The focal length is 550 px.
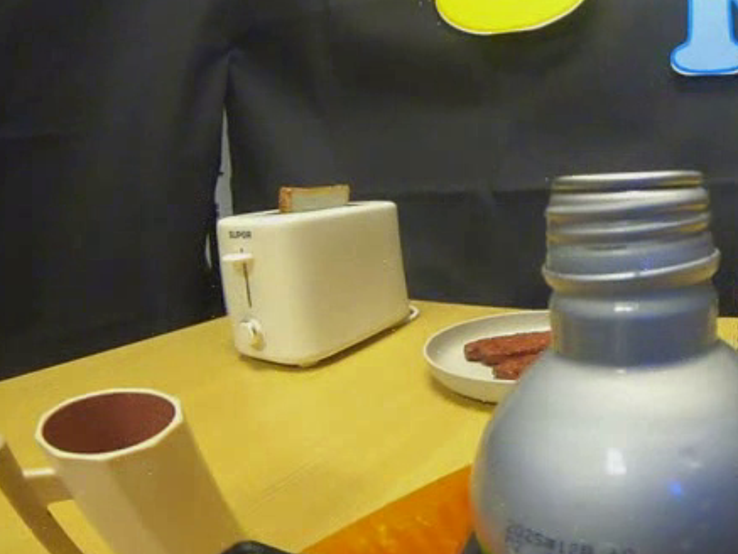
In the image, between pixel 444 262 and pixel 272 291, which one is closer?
pixel 272 291

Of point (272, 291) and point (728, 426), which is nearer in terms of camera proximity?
point (728, 426)

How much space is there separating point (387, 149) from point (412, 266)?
0.216 metres

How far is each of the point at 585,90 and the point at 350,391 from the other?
54.4 cm

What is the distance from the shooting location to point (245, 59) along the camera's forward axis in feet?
3.578

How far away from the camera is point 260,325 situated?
0.531 meters

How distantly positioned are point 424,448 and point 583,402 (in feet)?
0.906

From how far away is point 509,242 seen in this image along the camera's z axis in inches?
30.72

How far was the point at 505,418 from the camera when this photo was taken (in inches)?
3.72

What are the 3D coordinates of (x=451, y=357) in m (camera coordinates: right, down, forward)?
(0.069, 0.078, 0.472)

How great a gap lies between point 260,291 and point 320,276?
61 millimetres

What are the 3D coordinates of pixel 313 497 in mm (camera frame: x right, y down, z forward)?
(-44, 138, 295)

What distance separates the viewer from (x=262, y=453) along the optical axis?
14.00 inches

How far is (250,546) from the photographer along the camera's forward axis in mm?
95

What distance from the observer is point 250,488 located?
0.313 meters

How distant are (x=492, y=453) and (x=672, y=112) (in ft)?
2.253

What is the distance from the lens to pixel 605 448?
0.246 ft

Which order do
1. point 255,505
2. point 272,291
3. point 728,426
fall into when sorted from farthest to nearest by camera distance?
1. point 272,291
2. point 255,505
3. point 728,426

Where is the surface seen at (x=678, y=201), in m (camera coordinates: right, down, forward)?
(0.046, -0.013, 0.074)

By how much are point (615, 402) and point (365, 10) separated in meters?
0.967

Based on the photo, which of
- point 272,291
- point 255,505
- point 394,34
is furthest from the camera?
point 394,34

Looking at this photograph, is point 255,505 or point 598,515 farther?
point 255,505

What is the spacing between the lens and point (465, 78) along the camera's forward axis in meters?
0.780
